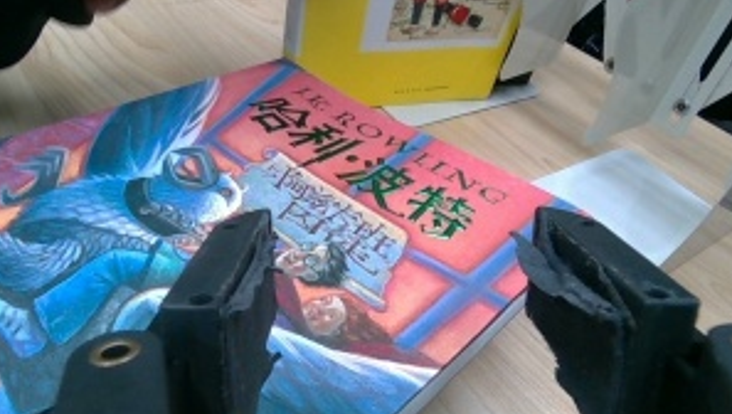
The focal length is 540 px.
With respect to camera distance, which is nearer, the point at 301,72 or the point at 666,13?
the point at 301,72

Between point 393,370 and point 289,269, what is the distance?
4.6cm

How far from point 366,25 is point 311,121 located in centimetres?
9.4

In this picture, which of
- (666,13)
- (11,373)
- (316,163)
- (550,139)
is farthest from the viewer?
(550,139)

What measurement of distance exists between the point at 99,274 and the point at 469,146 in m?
0.236

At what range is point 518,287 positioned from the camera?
0.165 meters

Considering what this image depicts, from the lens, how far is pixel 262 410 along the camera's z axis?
5.11 inches

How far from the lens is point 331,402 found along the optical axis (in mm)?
133

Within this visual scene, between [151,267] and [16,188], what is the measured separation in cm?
5.8

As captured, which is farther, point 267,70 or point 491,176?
point 267,70

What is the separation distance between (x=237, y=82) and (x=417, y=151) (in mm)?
92

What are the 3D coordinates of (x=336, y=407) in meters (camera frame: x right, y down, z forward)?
(-0.007, 0.050, 0.132)

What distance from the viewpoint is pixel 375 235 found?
0.178 meters

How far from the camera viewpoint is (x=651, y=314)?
6.7 centimetres

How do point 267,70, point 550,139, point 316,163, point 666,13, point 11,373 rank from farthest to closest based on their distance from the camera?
point 550,139
point 666,13
point 267,70
point 316,163
point 11,373

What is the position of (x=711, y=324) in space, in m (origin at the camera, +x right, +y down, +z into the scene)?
(0.164, 0.056, 0.255)

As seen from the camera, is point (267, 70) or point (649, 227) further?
point (649, 227)

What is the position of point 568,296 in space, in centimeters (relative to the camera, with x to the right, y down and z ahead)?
(3.0, 1.4, 8.1)

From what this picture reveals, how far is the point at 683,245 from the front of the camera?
245mm

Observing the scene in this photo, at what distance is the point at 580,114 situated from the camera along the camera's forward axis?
394 mm

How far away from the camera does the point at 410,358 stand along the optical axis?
14.3cm

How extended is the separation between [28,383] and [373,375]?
3.31 inches

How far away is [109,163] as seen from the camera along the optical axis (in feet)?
0.624
